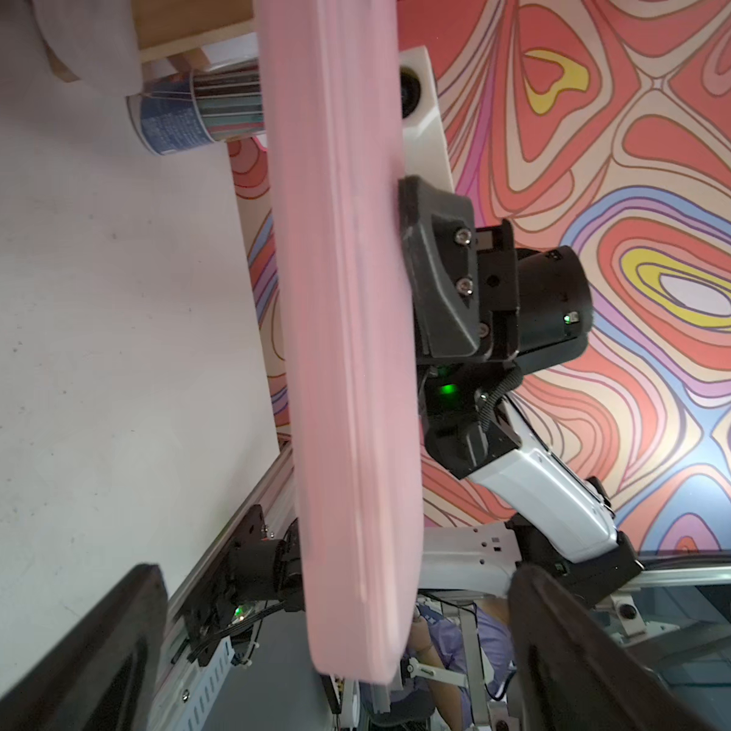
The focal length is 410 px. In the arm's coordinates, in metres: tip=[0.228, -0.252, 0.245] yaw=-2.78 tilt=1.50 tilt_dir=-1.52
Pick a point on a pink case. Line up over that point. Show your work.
Pink case: at (328, 41)
Spot straight below the gripper: (349, 590)
Gap right in the image ≈ -0.085 m
Gap up in the image ≈ 0.072 m
Image right, in the arm's axes = (cos(yaw), sin(yaw)) = (cos(-2.78), sin(-2.78)) = (-0.935, -0.354)
Image up, in the arm's axes = (-sin(yaw), cos(yaw)) = (0.354, -0.935)
Move = gap right × image right + gap up × image up = -0.085 × (-0.935, -0.354) + 0.072 × (0.354, -0.935) = (0.105, -0.037) m
Goal = tip + move = (0.228, -0.252) + (0.105, -0.037) = (0.333, -0.289) m
Distance to move = √(0.105² + (-0.037)²) = 0.111 m
Lined up already (within 0.02 m)? 0.111 ≥ 0.02, so no
